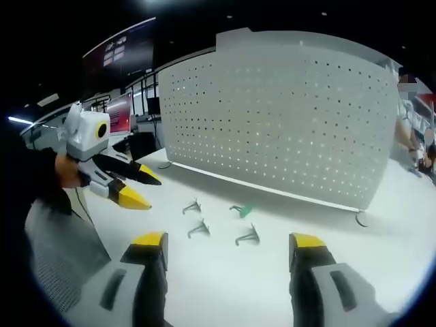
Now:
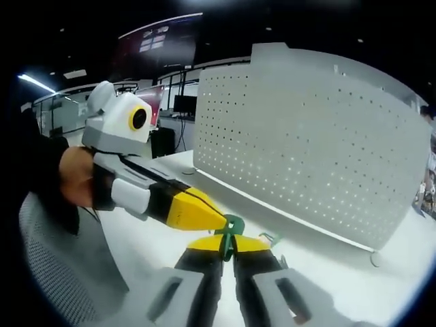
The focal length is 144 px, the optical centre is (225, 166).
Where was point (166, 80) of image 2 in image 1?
[137, 86]
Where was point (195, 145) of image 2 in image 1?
[166, 140]
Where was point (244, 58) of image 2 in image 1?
[210, 49]
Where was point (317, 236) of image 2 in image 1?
[294, 203]
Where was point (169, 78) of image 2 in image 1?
[139, 83]
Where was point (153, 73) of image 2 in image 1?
[120, 83]
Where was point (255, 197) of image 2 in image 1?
[228, 177]
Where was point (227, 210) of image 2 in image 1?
[203, 193]
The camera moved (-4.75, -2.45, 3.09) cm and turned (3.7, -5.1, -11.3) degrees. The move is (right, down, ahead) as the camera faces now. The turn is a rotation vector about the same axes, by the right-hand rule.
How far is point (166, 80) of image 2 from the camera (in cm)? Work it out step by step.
Same point in image 1: (137, 86)
Lens distortion: too large to triangulate
Depth by eye ~ 518.1 cm
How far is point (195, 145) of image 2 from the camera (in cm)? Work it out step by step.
Same point in image 1: (166, 140)
Lens distortion: small
Corrected for the turn = (166, 140) rotated by (-3.7, 5.1, 11.3) degrees = (186, 141)
Disparity in x = 186 - 195 = -9 px, too small to triangulate
Depth by eye ~ 51.3 cm
